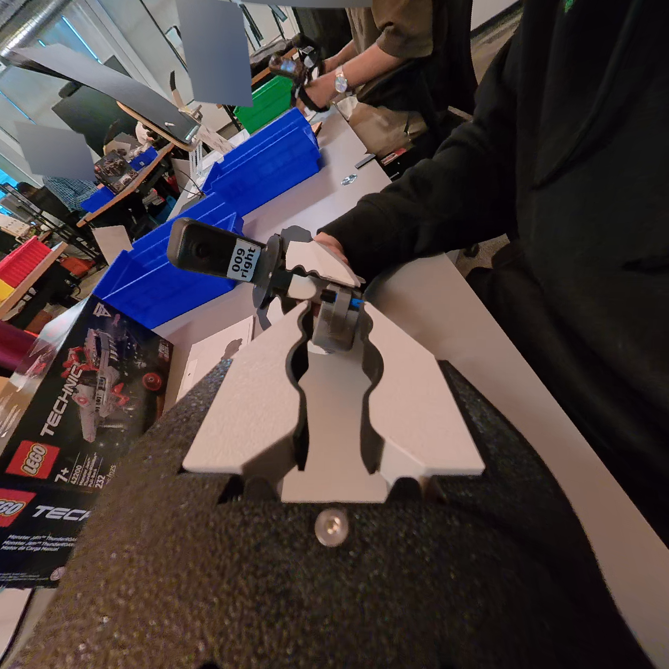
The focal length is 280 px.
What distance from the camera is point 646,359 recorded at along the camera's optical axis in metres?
0.160

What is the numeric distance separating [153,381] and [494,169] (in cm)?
52.4

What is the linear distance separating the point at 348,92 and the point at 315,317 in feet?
3.227

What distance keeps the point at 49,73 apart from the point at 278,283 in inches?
46.23

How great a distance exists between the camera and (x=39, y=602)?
1.011 feet

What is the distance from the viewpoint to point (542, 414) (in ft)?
0.670

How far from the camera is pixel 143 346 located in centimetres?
43.3

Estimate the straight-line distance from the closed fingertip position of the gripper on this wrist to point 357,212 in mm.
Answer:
229

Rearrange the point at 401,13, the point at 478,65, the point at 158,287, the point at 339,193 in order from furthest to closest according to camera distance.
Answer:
the point at 478,65 → the point at 401,13 → the point at 339,193 → the point at 158,287

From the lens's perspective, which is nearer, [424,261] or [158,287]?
[424,261]

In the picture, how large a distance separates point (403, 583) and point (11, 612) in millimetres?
534

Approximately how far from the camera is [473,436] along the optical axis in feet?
0.232

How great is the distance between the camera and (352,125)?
1048 mm

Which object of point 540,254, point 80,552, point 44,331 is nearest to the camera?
point 80,552

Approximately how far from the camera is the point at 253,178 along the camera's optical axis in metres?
0.672

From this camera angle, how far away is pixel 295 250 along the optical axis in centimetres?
23.6

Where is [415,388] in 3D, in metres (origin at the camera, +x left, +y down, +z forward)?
(-0.024, 0.016, 0.084)

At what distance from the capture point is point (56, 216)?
9.740 ft

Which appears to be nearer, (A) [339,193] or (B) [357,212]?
(B) [357,212]

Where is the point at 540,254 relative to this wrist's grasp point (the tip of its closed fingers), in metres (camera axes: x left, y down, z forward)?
(-0.164, -0.049, 0.070)

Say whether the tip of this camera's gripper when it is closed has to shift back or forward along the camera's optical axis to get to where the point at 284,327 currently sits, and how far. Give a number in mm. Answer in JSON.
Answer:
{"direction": "back", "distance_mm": 40}

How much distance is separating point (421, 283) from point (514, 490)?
28.9cm

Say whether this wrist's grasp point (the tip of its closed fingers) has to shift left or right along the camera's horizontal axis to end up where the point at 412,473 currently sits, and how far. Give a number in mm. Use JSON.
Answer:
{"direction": "right", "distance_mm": 18}

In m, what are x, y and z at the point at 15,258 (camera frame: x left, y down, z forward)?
(1.788, -0.429, 1.574)

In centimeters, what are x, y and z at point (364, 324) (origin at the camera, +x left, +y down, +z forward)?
(-1.3, -0.4, 12.2)

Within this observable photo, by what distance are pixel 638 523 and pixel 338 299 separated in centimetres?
20.8

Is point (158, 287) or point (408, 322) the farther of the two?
point (158, 287)
